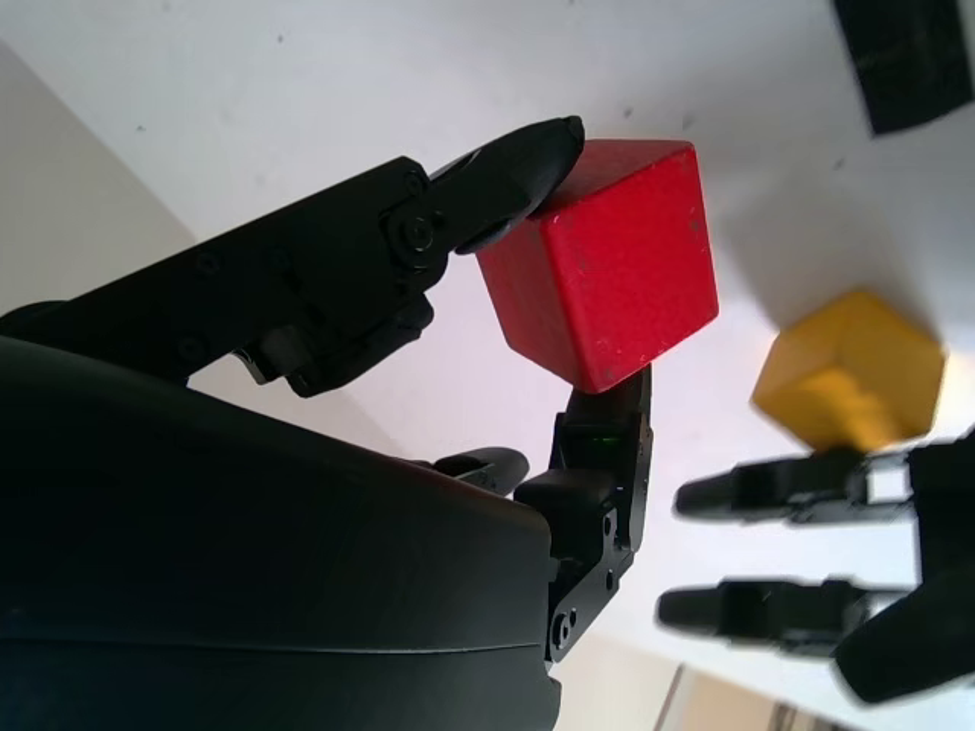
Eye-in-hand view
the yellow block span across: 7.2 centimeters.
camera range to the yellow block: 22.2 centimeters.
